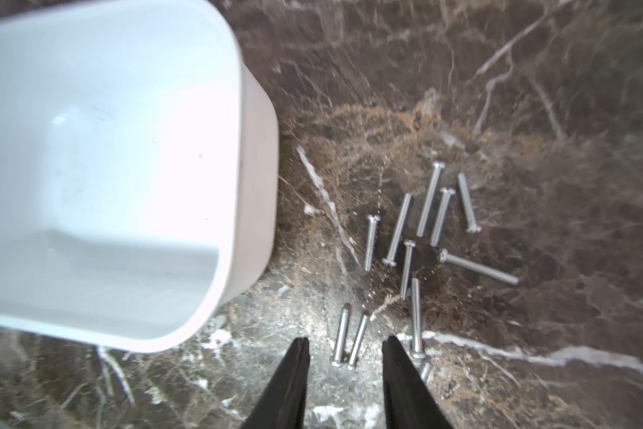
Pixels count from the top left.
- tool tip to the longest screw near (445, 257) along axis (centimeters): 5.2
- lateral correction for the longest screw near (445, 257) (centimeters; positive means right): 5.9
